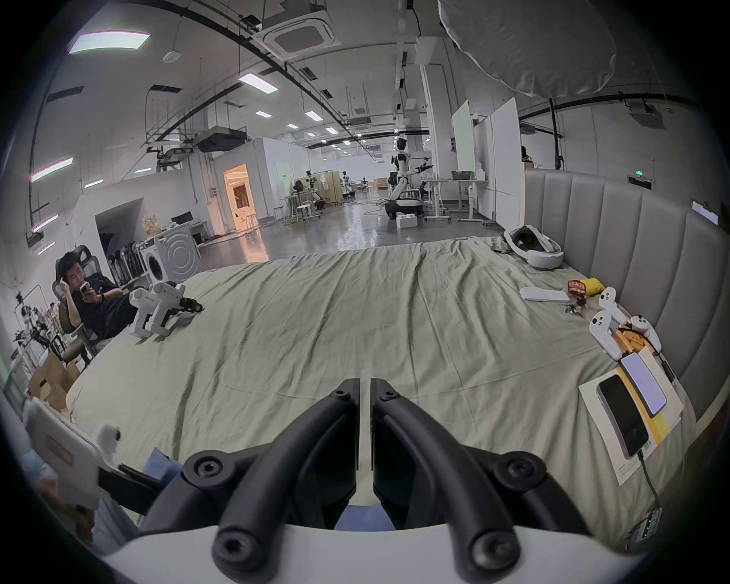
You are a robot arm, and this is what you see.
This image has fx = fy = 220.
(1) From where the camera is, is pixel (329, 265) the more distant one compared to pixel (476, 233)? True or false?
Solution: False.
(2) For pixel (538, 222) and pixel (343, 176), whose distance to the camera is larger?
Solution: Pixel (343, 176) is the more distant one.
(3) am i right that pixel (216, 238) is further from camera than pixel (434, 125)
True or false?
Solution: True.
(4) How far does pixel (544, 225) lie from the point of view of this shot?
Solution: Depth: 0.68 m.
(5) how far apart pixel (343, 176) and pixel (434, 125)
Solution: About 3.19 m.
